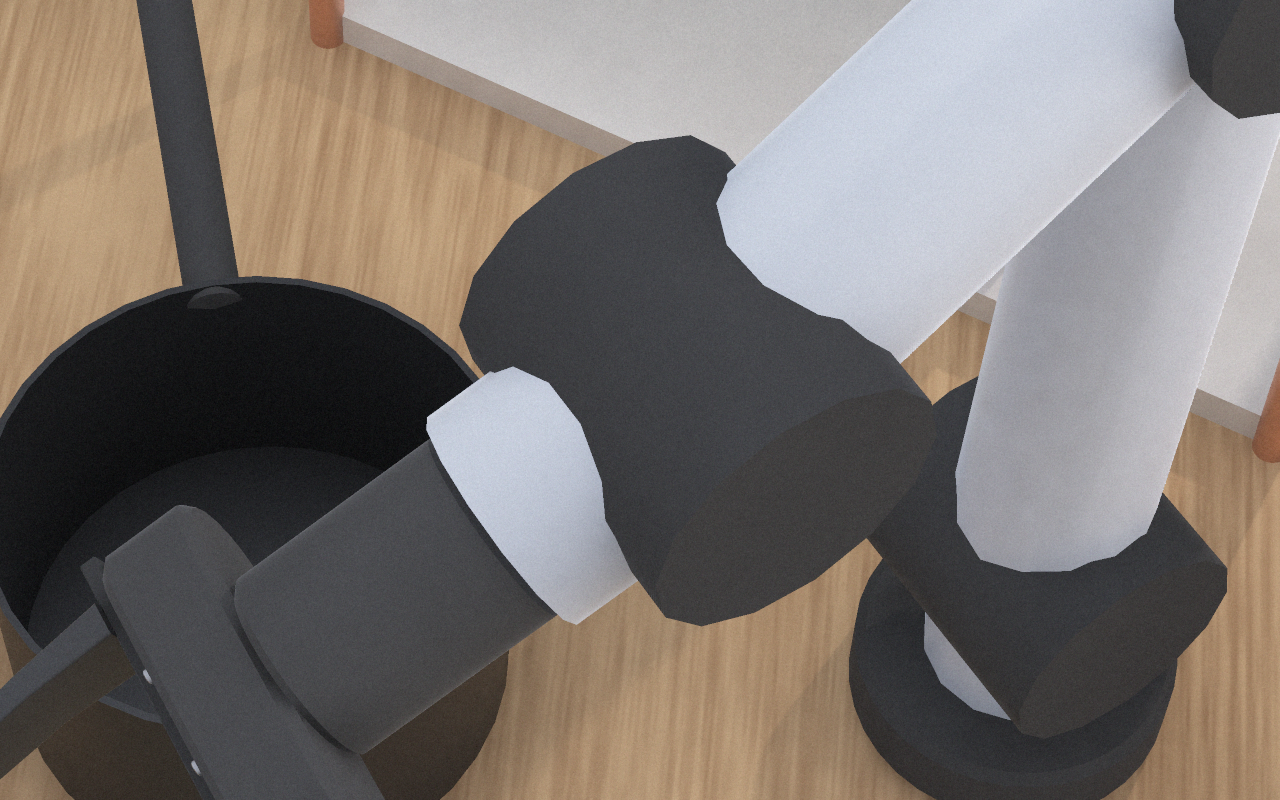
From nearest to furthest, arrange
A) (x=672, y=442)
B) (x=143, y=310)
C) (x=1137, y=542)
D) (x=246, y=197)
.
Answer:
(x=672, y=442) → (x=1137, y=542) → (x=143, y=310) → (x=246, y=197)

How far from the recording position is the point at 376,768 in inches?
51.75

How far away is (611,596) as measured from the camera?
1.030 metres

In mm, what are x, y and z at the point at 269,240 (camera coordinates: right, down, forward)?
(-159, -68, 1525)

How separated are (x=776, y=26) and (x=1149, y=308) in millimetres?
466

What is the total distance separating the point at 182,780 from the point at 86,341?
17.7 centimetres

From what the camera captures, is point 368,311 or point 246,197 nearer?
point 368,311

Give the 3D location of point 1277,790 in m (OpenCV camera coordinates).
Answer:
(0.250, 0.153, 1.394)

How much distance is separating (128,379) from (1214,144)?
0.494 metres

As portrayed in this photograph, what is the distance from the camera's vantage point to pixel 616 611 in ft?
4.686

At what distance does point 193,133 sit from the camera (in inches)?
54.95

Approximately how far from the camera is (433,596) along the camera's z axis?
1007 mm

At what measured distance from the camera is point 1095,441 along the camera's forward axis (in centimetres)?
120.9

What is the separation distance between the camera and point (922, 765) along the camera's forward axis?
4.489 feet

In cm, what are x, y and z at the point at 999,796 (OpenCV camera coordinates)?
(13.8, 15.2, 136.4)

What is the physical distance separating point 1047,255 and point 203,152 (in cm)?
39.2

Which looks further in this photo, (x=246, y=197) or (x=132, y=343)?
(x=246, y=197)

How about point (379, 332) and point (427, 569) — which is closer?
point (427, 569)

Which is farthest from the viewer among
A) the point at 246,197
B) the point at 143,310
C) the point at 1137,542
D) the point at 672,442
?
the point at 246,197

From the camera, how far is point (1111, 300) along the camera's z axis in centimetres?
114.5

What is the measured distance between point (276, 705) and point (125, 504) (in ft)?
1.458

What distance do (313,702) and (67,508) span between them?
1.409ft

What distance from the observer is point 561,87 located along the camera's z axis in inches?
61.20
